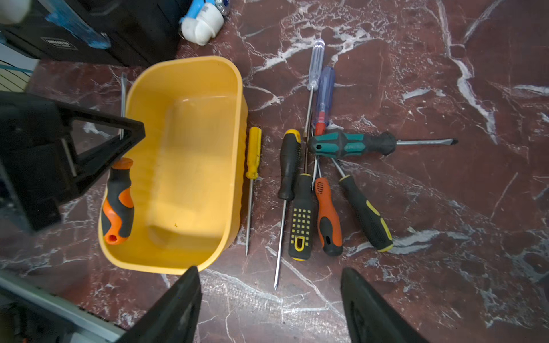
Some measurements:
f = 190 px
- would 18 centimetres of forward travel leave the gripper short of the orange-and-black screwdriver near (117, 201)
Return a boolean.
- false
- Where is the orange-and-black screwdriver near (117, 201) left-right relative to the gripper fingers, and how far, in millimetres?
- 145 millimetres to the left, approximately.
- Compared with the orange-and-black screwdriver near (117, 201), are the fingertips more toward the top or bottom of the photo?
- The fingertips are nearer the bottom of the photo than the orange-and-black screwdriver near (117, 201).
